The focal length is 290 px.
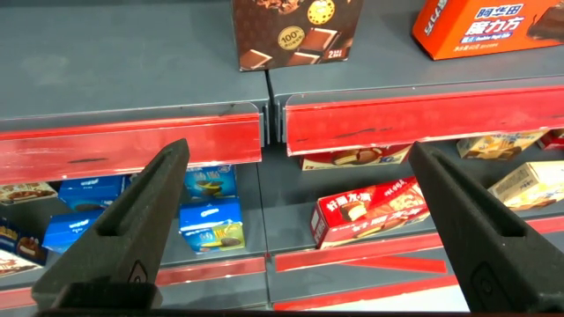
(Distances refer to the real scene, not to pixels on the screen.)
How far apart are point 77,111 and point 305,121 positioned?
0.513ft

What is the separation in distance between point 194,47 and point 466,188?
220mm

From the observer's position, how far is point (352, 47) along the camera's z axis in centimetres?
23.9

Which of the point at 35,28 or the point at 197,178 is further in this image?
the point at 197,178

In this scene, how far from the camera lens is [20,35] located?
24.1 centimetres

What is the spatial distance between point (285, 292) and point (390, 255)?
0.233 meters

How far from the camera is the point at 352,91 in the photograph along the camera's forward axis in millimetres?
208

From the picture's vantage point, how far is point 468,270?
8.6cm

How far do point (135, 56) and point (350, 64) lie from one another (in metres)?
0.171

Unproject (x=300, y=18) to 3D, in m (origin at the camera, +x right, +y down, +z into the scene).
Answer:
(0.013, -0.093, 0.191)

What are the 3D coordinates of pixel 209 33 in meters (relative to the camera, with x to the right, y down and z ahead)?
(-0.062, -0.107, 0.248)

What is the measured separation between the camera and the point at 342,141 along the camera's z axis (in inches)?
8.53

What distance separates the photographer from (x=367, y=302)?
576mm

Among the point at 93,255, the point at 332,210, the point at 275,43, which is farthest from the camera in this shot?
the point at 332,210

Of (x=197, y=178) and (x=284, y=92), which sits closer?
(x=284, y=92)

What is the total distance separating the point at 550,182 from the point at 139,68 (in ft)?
1.982

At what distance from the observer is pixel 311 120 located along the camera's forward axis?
8.05 inches

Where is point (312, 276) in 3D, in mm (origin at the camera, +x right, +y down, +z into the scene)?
(62, 234, 563)

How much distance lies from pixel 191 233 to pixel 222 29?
30.0 centimetres

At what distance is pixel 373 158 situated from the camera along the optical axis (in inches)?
23.54

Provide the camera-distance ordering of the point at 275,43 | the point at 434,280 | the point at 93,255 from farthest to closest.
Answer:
the point at 434,280
the point at 275,43
the point at 93,255

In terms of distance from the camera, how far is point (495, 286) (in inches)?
2.91
